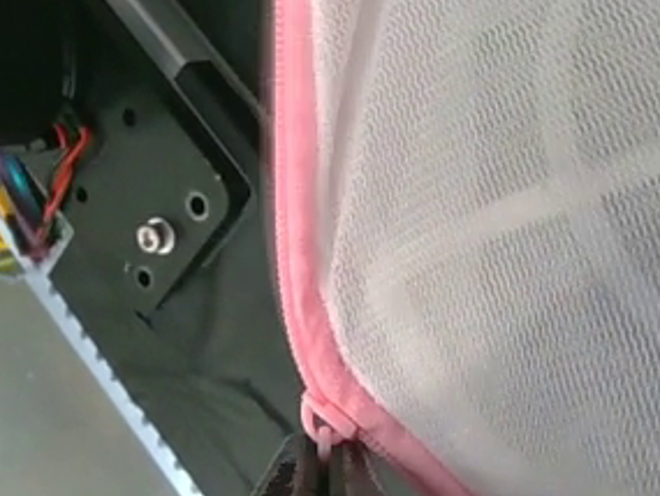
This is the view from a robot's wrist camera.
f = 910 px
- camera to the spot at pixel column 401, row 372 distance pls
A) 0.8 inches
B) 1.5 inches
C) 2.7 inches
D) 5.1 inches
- D
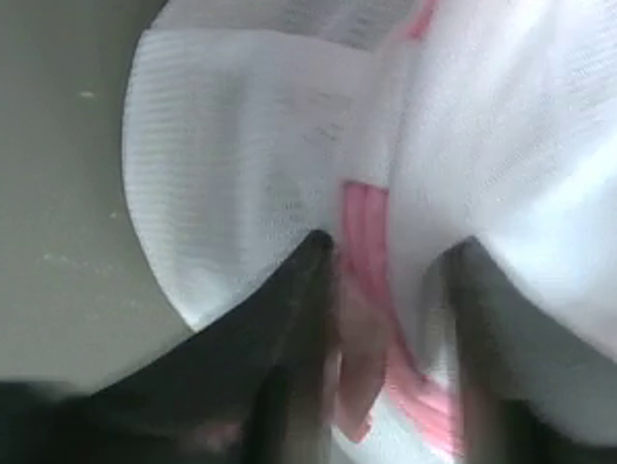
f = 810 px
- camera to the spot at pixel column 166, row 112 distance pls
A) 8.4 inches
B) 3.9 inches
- A
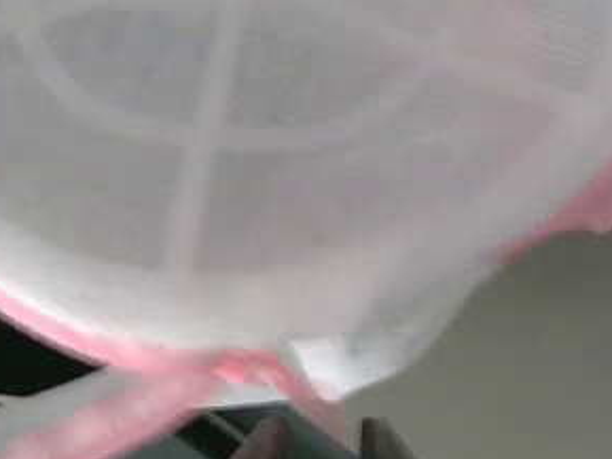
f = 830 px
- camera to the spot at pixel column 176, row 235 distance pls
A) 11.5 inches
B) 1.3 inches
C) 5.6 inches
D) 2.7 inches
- C
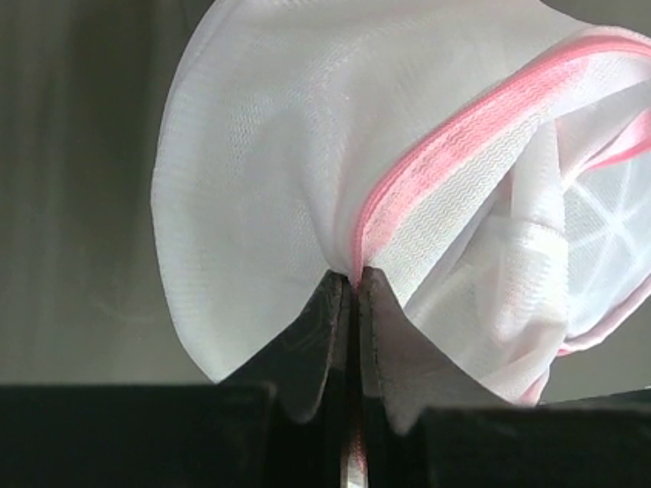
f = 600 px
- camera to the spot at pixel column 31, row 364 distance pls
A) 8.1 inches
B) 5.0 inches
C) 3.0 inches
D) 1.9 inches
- A
